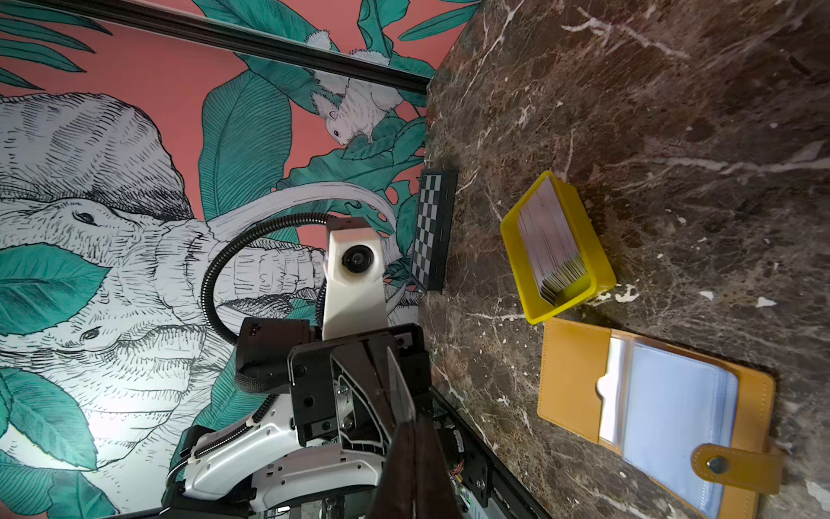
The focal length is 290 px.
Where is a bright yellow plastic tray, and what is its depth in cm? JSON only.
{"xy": [601, 280], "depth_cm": 25.4}
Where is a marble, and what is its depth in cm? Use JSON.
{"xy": [667, 101], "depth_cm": 23.6}
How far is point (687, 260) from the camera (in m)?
0.221
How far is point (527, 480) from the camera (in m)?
0.376
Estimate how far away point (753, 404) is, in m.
0.180
